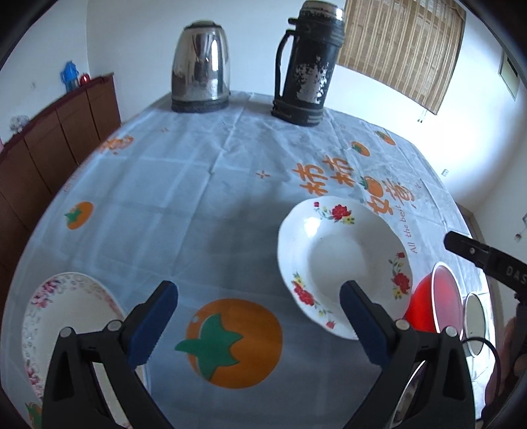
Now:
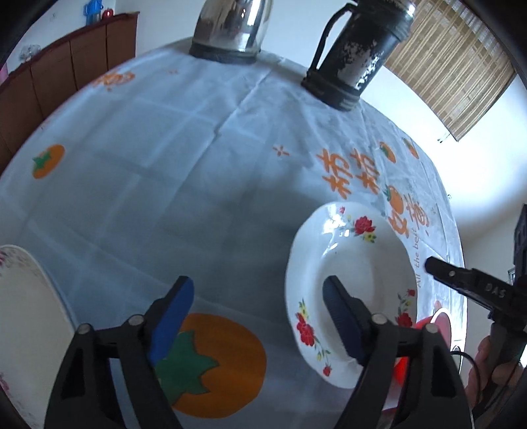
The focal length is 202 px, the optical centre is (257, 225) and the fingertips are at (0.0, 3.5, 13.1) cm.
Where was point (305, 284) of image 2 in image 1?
[298, 264]
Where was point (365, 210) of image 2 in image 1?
[338, 200]
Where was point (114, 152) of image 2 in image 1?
[136, 201]
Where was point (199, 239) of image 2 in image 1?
[213, 249]
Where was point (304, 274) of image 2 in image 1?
[296, 257]
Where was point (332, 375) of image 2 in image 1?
[336, 328]
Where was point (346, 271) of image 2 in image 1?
[335, 251]
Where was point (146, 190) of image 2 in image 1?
[167, 223]
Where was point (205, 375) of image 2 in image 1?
[233, 347]
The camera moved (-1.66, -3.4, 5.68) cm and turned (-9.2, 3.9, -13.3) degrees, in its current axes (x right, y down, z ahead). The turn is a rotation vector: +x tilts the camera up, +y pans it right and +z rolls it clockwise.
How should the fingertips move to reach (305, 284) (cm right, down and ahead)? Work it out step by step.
Match in image 1: (298, 264)
Lens distortion: small
With the camera's turn undone = (298, 264) rotated by (9.2, -3.9, 13.3) degrees = (277, 238)
Shift in y = 238 - 284 = -46 px
Pixels from centre = 238 - 225 = 13 px
Depth = (focal length · move down - pixels from centre · move ahead) / shift = (202 · (-3.4) - 13 · 5.68) / (-46) = (-686.8 - 73.84) / (-46) = -760.64 / (-46) = 16.5 cm
Right of the camera ≈ 4.1 cm
Down from the camera ≈ 5.0 cm
From the fingertips = (right, down, depth) - fingertips = (4.1, 5.0, 16.5) - (0.0, 3.5, 13.1) = (4.1, 1.5, 3.4) cm
Between the fingers? no
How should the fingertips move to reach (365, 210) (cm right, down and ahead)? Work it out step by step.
Match in image 1: (338, 200)
Lens distortion: too large to triangulate
Depth by eye ≈ 19.4 cm
Right of the camera ≈ 11.5 cm
Down from the camera ≈ -1.6 cm
From the fingertips = (right, down, depth) - fingertips = (11.5, -1.6, 19.4) - (0.0, 3.5, 13.1) = (11.5, -5.1, 6.3) cm
Between the fingers? no
